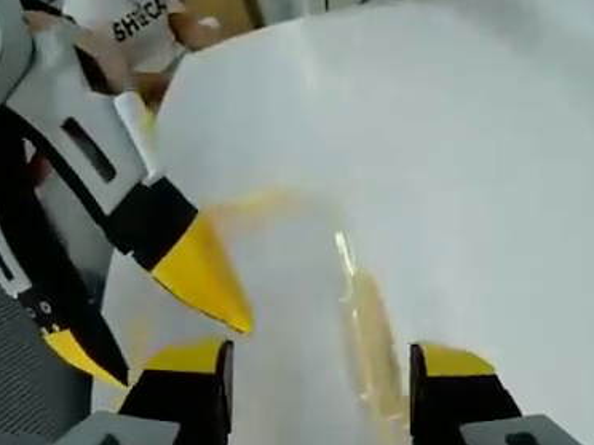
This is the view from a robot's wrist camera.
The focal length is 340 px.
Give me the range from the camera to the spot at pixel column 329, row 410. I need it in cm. 17.5
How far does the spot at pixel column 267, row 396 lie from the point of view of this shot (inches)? 7.4
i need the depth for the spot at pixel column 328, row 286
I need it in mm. 223
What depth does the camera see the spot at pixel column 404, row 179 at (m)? 0.257
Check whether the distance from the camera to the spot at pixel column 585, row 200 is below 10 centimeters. no
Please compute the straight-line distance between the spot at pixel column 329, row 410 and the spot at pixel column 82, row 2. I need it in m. 0.947
